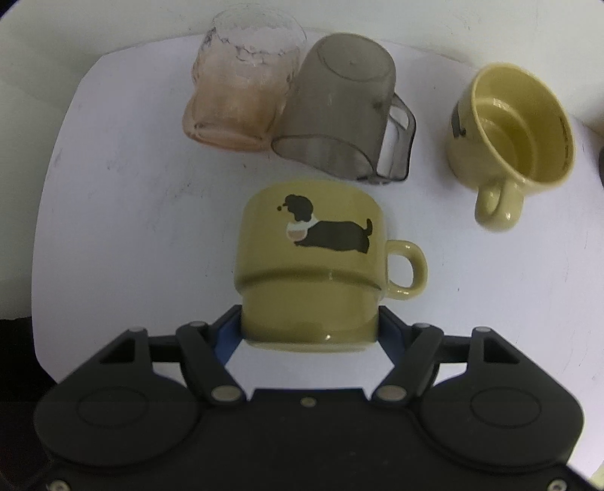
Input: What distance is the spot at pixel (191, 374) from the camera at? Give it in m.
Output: 0.066 m
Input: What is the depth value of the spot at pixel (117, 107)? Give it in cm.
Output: 25.7 cm
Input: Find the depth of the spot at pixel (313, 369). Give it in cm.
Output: 21.6 cm
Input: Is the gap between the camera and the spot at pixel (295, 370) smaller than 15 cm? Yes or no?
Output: No
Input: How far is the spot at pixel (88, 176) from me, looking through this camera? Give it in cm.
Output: 26.0 cm
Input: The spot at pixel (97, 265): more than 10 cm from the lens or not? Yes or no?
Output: Yes
